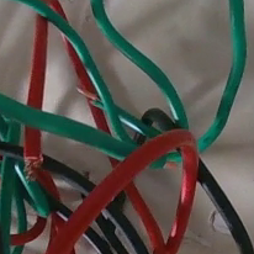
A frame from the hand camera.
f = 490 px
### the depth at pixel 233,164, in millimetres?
Maybe 128 mm.

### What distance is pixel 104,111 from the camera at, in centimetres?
That's 13.6 cm.

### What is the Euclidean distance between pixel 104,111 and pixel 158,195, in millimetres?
About 28 mm, straight-line.

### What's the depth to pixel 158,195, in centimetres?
Approximately 13.6 cm.

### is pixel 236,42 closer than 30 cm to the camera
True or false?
true

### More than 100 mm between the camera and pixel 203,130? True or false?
true

